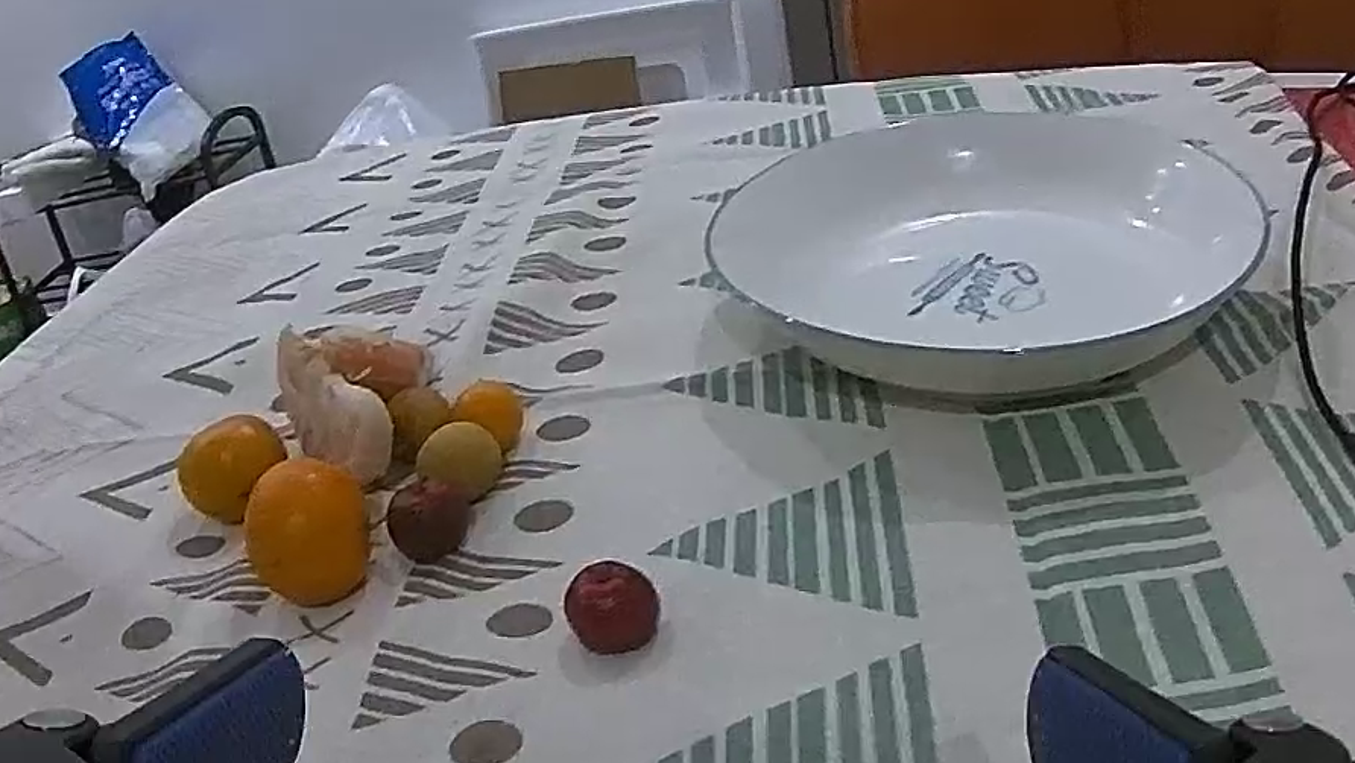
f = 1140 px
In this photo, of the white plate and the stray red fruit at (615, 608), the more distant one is the white plate.
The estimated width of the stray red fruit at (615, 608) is 2.5 centimetres.
